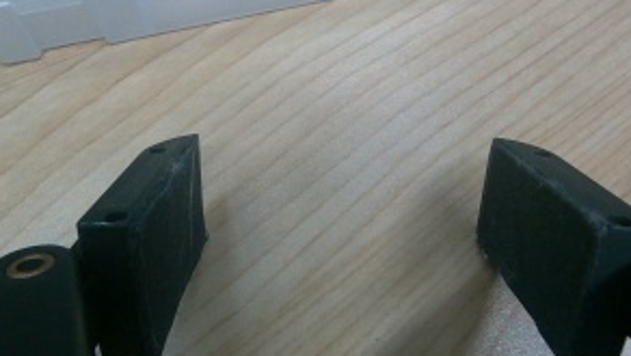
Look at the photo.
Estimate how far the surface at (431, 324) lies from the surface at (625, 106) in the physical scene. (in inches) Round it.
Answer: 3
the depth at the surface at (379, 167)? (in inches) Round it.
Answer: 5
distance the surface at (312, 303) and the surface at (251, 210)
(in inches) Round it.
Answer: 1
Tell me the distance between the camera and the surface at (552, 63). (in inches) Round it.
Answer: 5
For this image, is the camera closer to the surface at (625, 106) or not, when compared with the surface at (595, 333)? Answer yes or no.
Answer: No.
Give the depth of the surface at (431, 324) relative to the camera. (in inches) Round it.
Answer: 4
